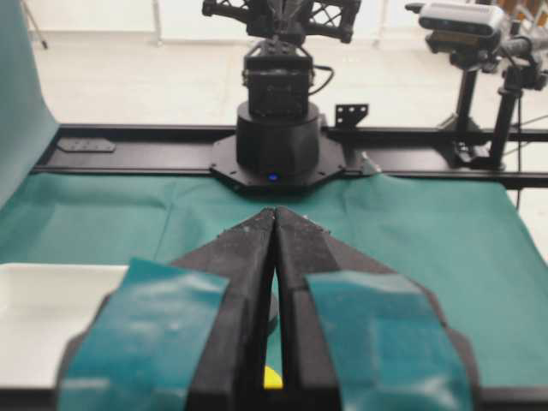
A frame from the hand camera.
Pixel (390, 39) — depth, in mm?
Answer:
4197 mm.
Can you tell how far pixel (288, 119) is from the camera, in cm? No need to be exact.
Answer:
77 cm.
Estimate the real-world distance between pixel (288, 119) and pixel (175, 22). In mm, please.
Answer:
3652 mm.
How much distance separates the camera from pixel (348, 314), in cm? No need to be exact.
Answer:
7 cm.
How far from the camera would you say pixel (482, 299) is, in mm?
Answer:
568 mm.
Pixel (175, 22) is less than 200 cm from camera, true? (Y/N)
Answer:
N.
